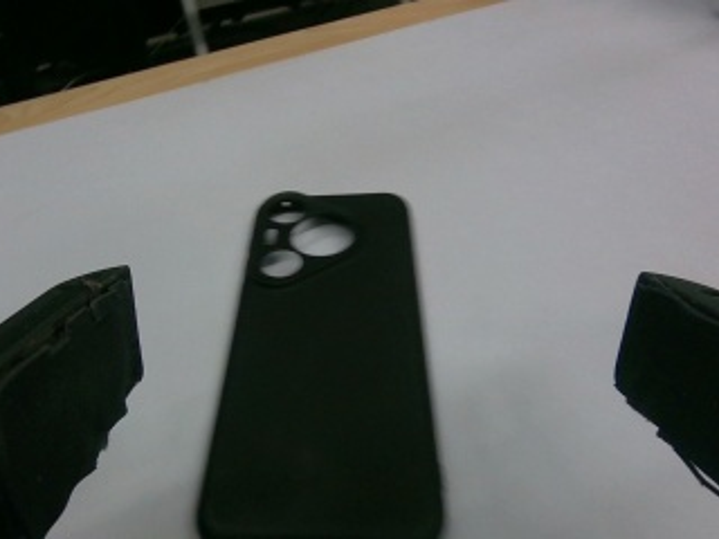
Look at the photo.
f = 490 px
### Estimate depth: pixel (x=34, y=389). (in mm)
59mm

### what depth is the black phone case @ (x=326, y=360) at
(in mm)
184mm

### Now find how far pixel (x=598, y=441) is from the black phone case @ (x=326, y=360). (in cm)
9.8cm

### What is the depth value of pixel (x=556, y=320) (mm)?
206mm

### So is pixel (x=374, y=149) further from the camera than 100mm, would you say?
yes

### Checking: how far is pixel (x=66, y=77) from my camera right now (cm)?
170.9cm

